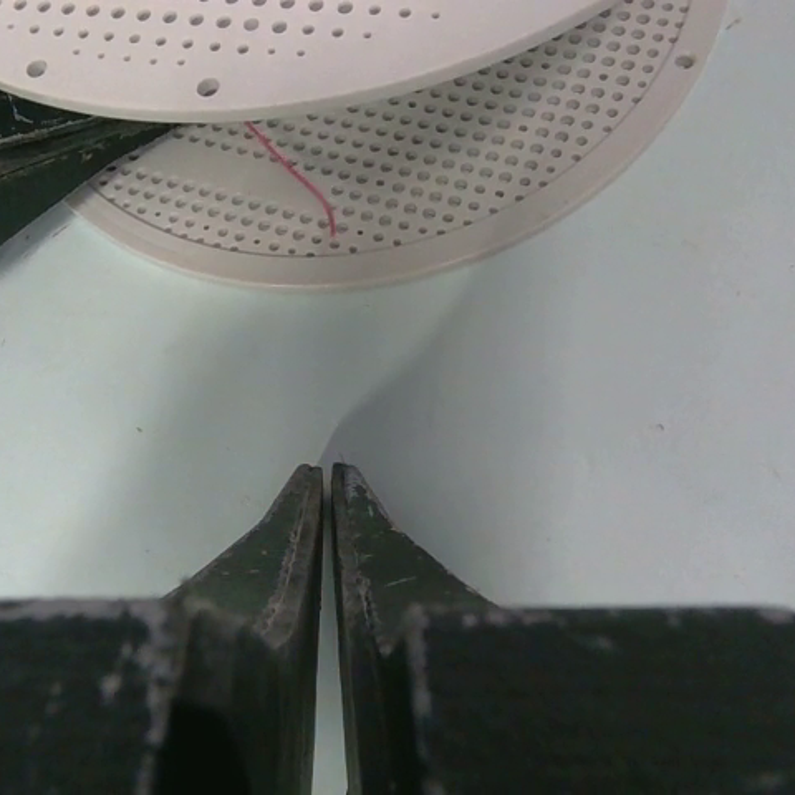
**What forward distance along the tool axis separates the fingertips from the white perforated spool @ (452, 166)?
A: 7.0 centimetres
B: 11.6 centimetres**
A

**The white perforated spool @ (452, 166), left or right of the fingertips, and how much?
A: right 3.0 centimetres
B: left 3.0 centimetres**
A

